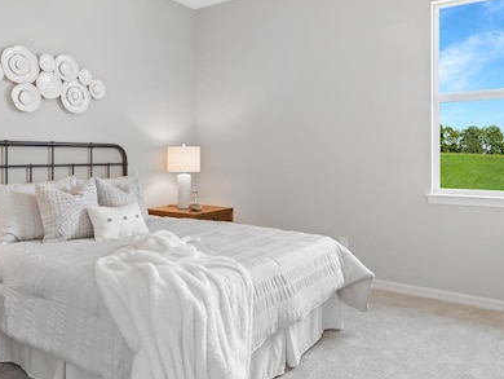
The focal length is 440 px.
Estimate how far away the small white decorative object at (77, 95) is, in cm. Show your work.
Edge pixels: (75, 80), (75, 114)
Real size ≈ 27.8 cm
Apparent size = 114 - 80 = 34 px
Depth = focal length · real size / apparent size = 440 · 27.8 / 34 = 359.8 cm
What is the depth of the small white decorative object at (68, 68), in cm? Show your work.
Edge pixels: (67, 54), (67, 81)
Real size ≈ 21.7 cm
Apparent size = 81 - 54 = 27 px
Depth = focal length · real size / apparent size = 440 · 21.7 / 27 = 353.6 cm
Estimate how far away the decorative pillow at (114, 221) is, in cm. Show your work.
Edge pixels: (91, 224), (144, 218)
Real size ≈ 34.9 cm
Apparent size = √((144 - 91)² + (224 - 218)²) = 53 px
Depth = focal length · real size / apparent size = 440 · 34.9 / 53 = 289.7 cm
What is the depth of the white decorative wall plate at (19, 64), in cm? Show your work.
Edge pixels: (0, 63), (38, 63)
Real size ≈ 27.8 cm
Apparent size = 38 - 0 = 38 px
Depth = focal length · real size / apparent size = 440 · 27.8 / 38 = 321.9 cm
